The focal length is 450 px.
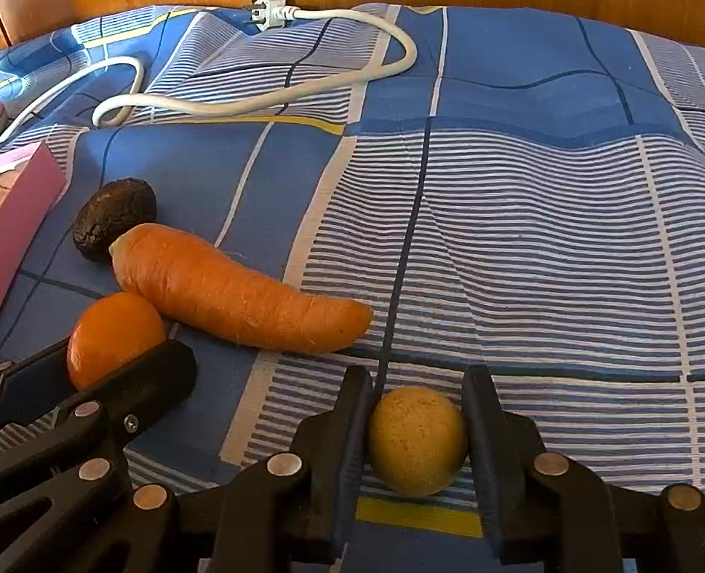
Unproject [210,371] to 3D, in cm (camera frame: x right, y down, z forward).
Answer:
(-4.7, 2.8, 13.9)

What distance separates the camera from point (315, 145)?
193 mm

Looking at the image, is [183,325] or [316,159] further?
[316,159]

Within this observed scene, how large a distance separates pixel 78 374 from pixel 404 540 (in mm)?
107

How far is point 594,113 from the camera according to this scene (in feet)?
0.565

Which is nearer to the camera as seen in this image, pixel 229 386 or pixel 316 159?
pixel 229 386

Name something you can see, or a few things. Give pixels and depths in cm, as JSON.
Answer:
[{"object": "yellow fruit", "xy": [419, 440], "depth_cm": 9.8}]

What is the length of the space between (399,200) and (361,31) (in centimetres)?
15.4

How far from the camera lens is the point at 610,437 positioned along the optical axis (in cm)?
10.2

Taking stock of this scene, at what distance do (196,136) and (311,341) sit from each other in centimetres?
14.1

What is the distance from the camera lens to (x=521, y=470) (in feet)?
0.246

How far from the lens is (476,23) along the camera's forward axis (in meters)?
0.247

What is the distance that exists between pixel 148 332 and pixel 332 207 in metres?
0.082

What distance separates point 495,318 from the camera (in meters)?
0.131

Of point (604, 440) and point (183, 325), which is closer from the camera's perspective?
point (604, 440)

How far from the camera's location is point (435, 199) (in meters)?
0.163

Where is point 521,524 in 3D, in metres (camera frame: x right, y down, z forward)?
(0.027, 0.041, 0.064)

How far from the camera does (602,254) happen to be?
13.5cm
